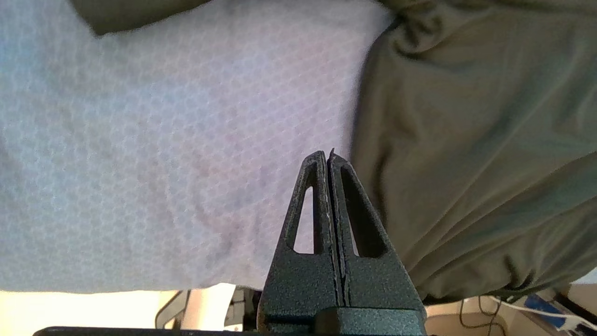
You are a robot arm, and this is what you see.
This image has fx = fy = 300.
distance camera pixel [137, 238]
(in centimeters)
Looks like 21.1cm.
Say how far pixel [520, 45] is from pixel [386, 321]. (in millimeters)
I get 269mm.
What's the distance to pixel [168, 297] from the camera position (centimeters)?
Somewhere near 63.8cm.
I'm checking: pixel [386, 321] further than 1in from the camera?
Yep
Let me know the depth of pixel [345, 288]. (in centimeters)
Somewhere near 7.5cm.
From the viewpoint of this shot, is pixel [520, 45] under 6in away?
Nope
